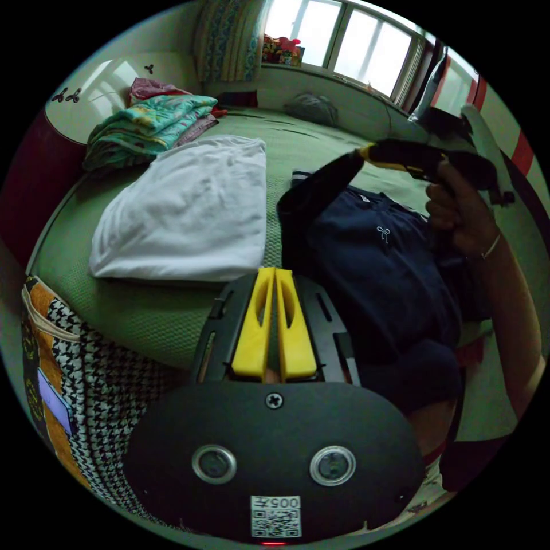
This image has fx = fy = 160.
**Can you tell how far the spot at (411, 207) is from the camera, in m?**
0.375

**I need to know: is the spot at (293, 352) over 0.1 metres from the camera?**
No.

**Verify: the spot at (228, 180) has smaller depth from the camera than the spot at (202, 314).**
No.

